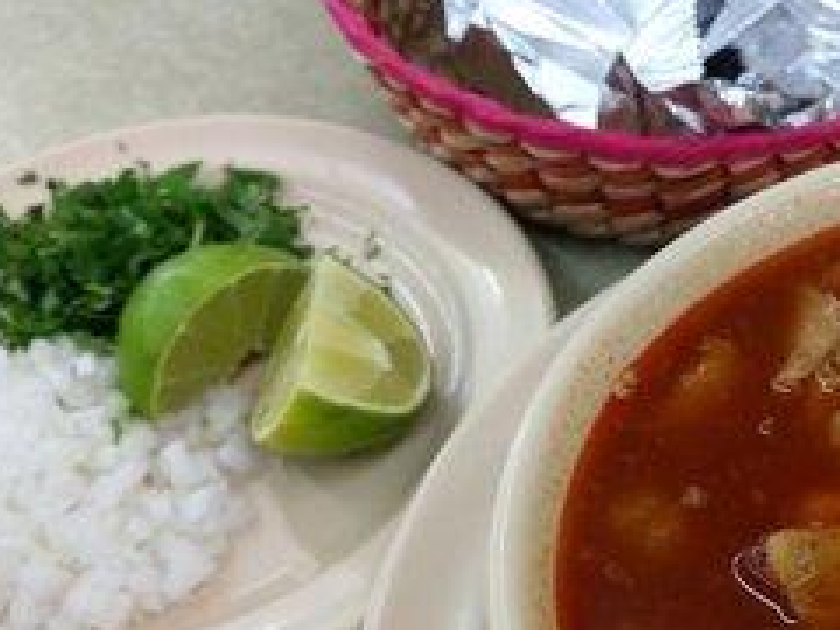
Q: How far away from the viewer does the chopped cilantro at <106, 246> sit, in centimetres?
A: It's about 42 cm away.
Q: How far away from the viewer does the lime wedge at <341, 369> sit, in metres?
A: Depth: 0.39 m.
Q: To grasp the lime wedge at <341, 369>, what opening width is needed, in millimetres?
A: I'd put it at 30 mm.
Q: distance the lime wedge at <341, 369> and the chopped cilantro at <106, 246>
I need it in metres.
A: I'd say 0.06 m.
